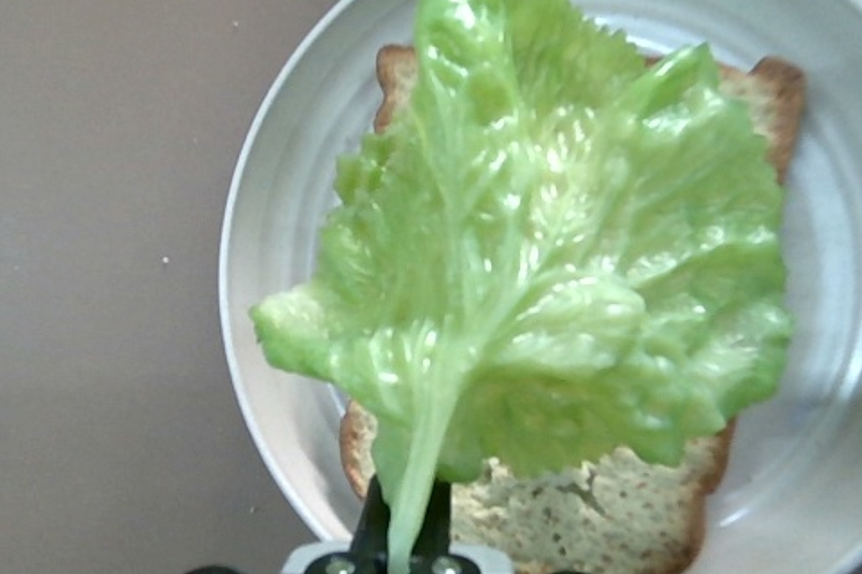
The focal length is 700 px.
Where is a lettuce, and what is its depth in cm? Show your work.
Location: (546, 288)
Edge pixels: (281, 368), (746, 108)
Size in the image = sqrt((746 - 281)^2 + (368 - 108)^2) = 533 px
Physical size: about 11.7 cm
Depth = focal length * physical size / size in the image = 700 * 11.7 / 533 = 15.4 cm
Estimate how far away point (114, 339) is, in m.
0.26
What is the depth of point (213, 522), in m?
0.24
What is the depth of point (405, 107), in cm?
19.7
